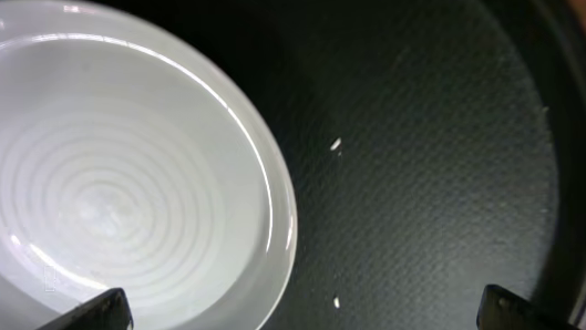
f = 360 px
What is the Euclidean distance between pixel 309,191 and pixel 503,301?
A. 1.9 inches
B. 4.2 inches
B
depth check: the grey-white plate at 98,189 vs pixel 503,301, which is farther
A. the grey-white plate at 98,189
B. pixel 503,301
A
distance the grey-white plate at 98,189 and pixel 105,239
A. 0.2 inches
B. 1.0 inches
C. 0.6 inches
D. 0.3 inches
B
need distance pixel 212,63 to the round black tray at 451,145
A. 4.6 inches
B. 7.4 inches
A
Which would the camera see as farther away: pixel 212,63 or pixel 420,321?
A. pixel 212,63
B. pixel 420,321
B
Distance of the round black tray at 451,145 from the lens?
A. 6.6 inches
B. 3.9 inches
A
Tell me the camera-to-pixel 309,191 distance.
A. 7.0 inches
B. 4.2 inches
A
